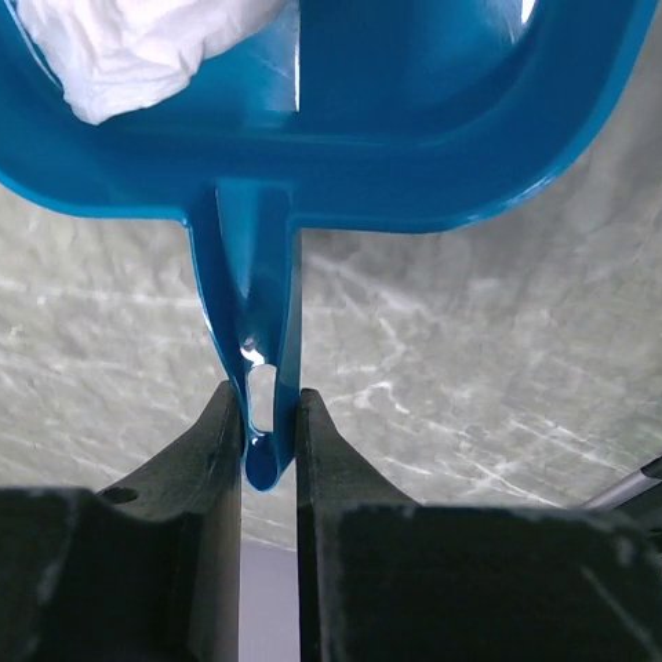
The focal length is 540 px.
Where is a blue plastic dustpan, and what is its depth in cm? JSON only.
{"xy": [389, 116], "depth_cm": 10.9}
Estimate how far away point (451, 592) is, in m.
0.032
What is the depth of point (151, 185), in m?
0.104
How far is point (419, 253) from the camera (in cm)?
15.0
